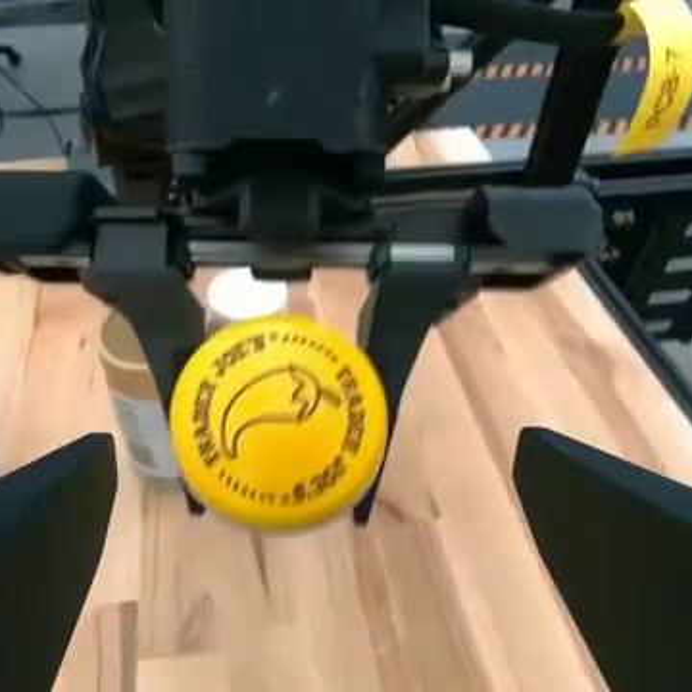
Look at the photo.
Do you know how wide the yellow lid is, in centimetres? A rough figure will do. Return JSON.
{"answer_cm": 5}

Range to the yellow lid, in centimetres? A rough figure will do. Return JSON.
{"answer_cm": 14}

